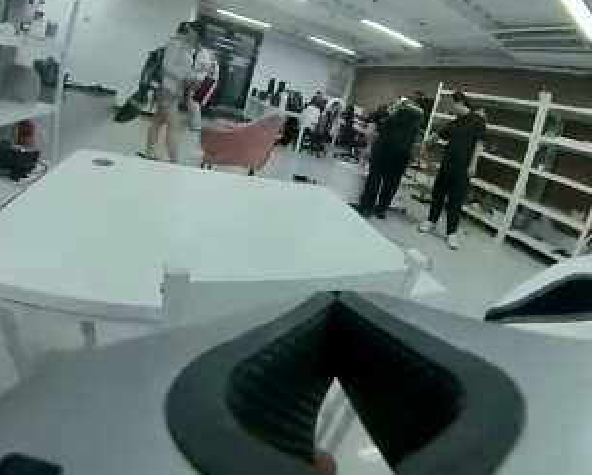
**How far does the camera sit from the table at (149, 231) (m)? Digits only.**
0.54

**For this photo, is the spot at pixel (122, 28) or the spot at pixel (338, 206) closer to the camera?**
spot at pixel (338, 206)

**From this vantage point, how far off is the spot at pixel (391, 225) (m)? Digits only.**
3.05

